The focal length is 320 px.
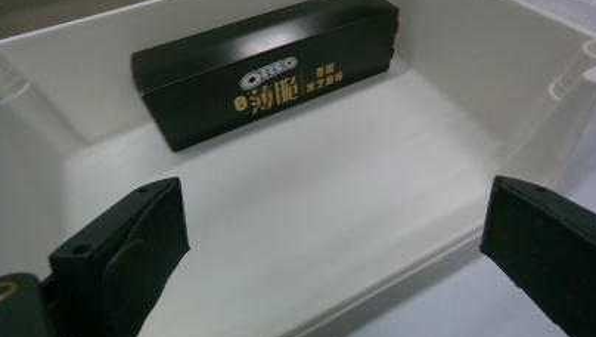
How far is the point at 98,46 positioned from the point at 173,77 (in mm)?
62

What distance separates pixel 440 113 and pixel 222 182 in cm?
16.4

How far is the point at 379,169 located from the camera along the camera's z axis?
0.208 metres

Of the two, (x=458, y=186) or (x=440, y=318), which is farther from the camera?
(x=458, y=186)

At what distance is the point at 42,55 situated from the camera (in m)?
0.203

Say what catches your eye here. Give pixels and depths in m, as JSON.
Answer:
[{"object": "black cookie box", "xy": [264, 76], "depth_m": 0.219}]

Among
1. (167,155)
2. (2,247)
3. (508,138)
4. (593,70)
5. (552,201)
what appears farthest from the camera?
(167,155)

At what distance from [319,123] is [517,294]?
156 millimetres

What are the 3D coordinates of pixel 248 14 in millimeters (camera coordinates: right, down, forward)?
(-37, -115, 238)

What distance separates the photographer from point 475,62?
0.681 ft

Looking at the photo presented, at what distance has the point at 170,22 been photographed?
22.1 centimetres

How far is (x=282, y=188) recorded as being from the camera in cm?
20.5

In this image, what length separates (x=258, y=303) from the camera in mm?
164

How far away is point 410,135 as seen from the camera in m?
0.223

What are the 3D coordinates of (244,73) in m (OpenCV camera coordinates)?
(-0.035, -0.062, 0.211)

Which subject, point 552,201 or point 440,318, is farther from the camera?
point 440,318

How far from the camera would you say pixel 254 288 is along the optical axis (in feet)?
0.552

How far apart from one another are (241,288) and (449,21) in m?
0.215
